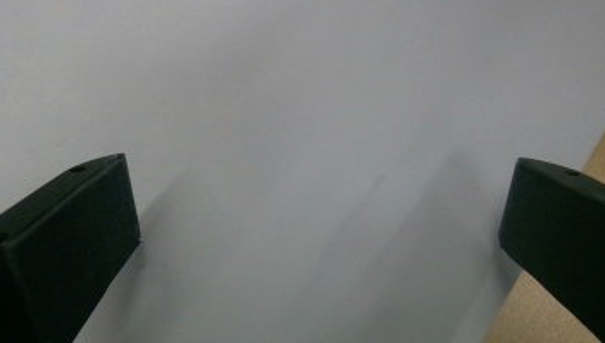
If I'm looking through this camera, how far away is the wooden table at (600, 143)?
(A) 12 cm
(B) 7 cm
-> (A) 12 cm
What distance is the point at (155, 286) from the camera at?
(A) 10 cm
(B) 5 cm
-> (A) 10 cm
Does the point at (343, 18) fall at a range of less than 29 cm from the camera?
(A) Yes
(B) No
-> (A) Yes
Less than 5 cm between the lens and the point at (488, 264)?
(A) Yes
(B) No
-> (B) No
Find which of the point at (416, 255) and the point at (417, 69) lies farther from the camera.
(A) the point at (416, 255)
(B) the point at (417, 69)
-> (B) the point at (417, 69)
